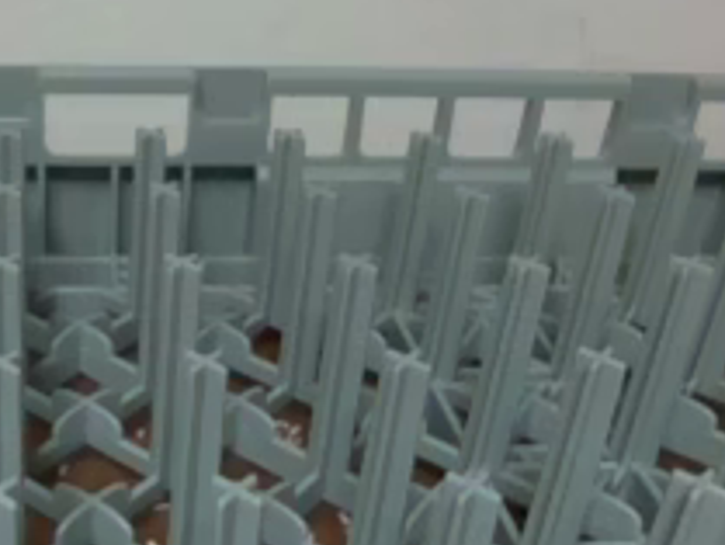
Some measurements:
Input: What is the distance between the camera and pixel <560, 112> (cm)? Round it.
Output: About 49 cm
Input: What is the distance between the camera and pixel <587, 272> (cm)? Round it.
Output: About 45 cm
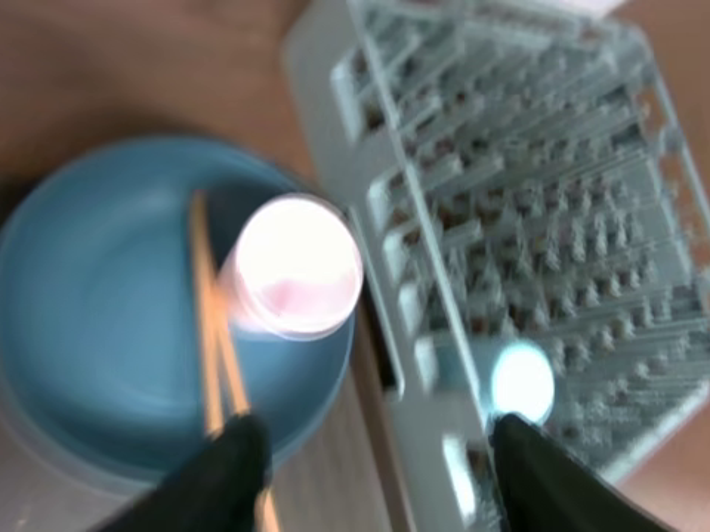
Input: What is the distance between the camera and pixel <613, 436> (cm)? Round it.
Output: About 50 cm
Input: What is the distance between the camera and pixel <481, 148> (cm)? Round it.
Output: About 50 cm
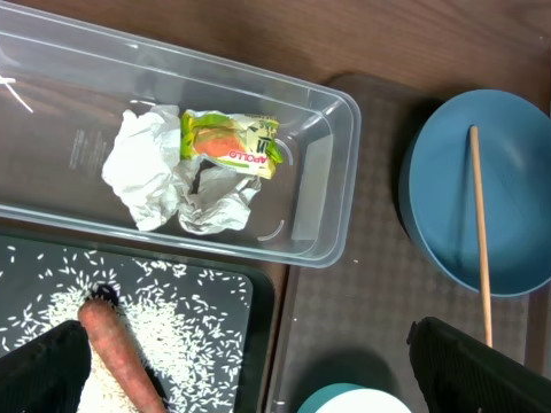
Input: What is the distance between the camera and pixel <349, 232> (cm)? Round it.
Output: About 38 cm
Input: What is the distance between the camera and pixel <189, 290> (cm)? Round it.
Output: About 33 cm
